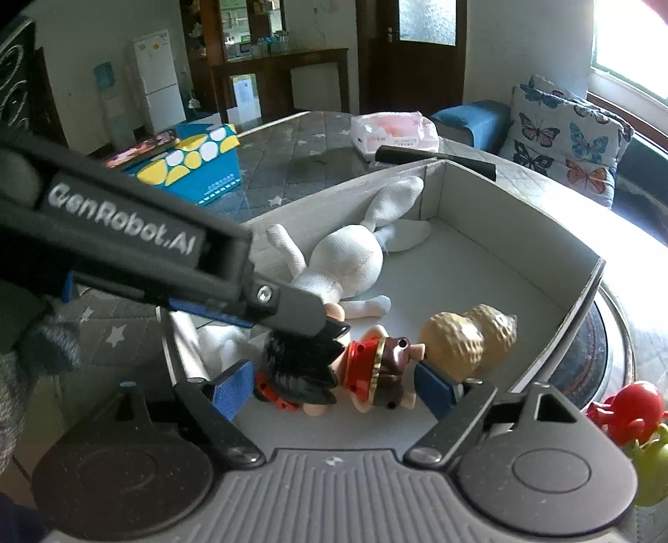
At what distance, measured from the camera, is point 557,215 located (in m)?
0.334

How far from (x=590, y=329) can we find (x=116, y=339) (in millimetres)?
437

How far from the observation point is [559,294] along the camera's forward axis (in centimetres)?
21.8

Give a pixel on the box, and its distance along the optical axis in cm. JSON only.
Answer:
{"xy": [522, 209], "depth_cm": 22.6}

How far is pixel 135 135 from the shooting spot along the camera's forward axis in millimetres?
3212

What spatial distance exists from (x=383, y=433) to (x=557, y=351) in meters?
0.110

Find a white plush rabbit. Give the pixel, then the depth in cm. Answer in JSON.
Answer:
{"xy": [347, 259], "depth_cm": 21.5}

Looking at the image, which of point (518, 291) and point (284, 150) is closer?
point (518, 291)

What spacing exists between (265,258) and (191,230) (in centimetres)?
17.0

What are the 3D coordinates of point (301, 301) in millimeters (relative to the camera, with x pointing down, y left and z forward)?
(5, 12, 112)

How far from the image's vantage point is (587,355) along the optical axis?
0.194 metres

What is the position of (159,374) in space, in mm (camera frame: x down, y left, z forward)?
(67, 136, 205)

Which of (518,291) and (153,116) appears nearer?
(518,291)

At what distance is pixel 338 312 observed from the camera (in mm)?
182

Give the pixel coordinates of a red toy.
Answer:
[629,406]

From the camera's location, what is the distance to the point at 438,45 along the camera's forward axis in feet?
5.190

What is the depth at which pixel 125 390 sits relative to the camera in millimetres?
72

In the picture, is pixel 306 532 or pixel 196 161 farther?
pixel 196 161

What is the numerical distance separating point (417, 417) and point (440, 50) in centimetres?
234.5

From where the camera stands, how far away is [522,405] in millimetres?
74
